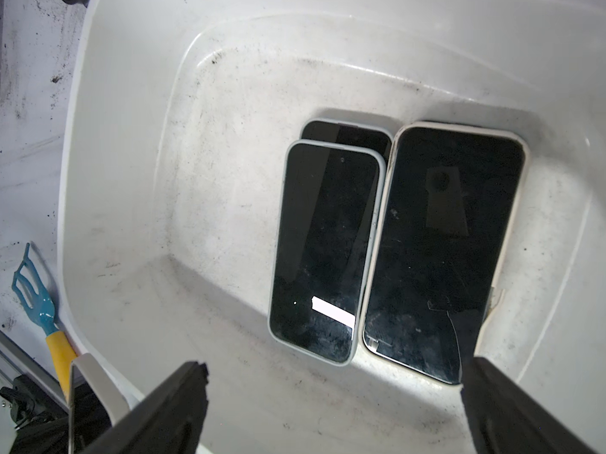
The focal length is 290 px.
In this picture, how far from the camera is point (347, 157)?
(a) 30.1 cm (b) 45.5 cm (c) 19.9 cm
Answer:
(c) 19.9 cm
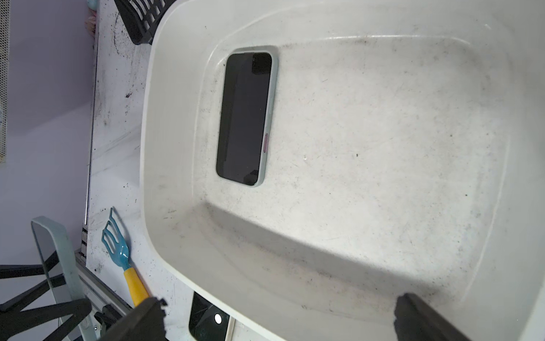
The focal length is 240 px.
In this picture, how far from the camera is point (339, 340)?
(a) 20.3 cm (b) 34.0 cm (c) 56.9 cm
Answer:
(a) 20.3 cm
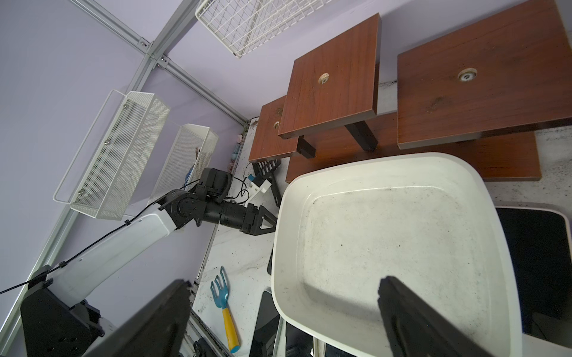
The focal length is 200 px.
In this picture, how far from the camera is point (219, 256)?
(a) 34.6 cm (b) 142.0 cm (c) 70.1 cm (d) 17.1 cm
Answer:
(c) 70.1 cm
